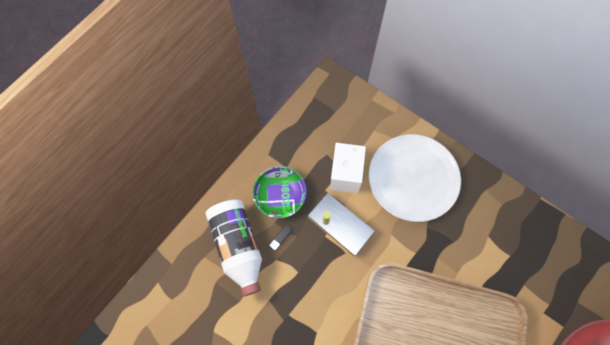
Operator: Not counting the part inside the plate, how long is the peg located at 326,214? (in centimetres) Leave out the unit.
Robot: 5.3
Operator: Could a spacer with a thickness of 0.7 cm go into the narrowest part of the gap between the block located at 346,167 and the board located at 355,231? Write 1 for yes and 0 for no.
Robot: 1
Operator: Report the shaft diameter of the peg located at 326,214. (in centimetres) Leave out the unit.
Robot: 1.2
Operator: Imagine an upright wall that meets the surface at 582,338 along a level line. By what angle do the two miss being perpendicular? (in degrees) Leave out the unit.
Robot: 42
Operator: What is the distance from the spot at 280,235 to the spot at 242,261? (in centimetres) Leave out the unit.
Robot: 9.5
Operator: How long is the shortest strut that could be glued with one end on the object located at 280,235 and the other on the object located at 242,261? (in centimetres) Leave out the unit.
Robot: 2.5
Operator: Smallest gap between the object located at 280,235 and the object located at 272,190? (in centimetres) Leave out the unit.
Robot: 1.7
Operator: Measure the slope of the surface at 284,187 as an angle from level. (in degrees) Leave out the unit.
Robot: 0
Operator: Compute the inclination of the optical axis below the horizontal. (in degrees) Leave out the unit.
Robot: 72
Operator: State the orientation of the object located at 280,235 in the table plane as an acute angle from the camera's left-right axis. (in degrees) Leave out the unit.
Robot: 51
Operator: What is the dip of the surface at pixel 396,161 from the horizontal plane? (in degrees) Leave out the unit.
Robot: 0
